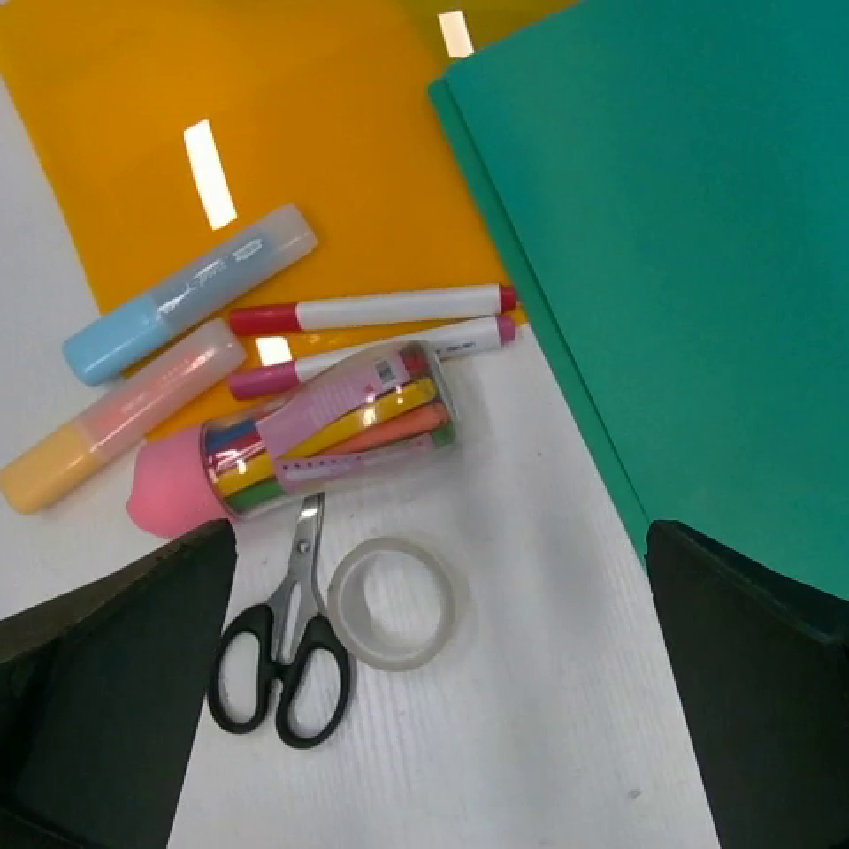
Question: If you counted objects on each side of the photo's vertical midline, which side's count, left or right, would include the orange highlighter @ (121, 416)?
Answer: Left.

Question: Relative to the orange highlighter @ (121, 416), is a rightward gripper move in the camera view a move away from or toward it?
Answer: Away from.

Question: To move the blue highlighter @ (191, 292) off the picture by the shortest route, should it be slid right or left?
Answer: Left.

